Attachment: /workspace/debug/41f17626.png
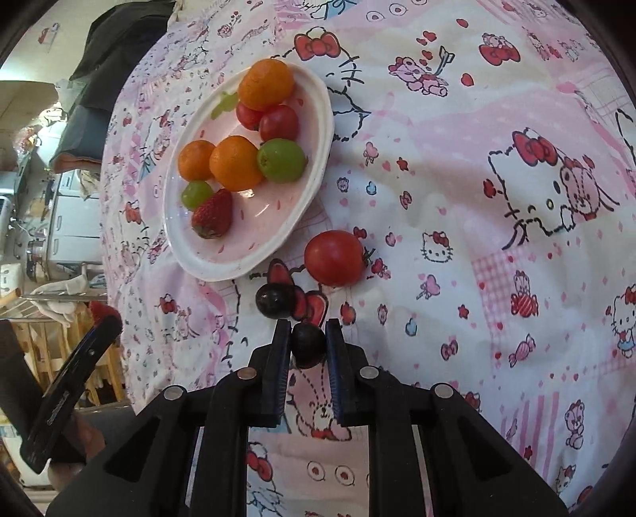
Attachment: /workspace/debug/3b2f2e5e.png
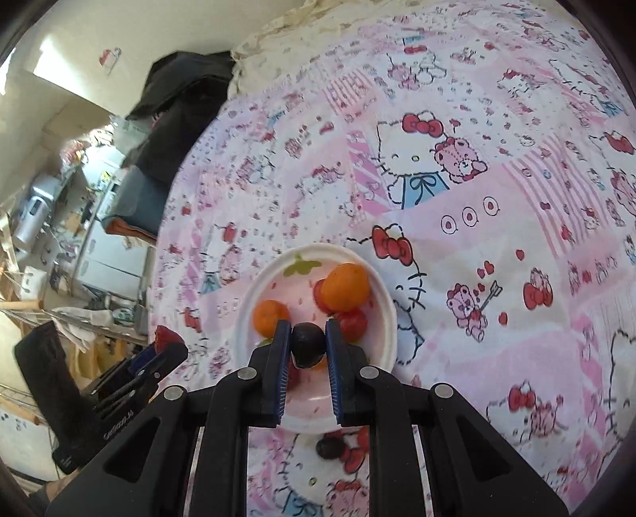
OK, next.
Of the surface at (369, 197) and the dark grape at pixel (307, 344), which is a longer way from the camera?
the surface at (369, 197)
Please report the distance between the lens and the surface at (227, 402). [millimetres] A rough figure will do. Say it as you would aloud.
sixty-one millimetres
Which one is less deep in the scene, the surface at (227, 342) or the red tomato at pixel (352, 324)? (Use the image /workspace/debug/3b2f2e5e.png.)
the red tomato at pixel (352, 324)
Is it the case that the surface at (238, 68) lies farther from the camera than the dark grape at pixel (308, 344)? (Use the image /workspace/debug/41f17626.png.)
yes
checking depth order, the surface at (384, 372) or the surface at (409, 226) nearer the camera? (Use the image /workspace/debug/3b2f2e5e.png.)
the surface at (384, 372)
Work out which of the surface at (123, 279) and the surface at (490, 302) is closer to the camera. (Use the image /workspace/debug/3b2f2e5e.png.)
the surface at (490, 302)
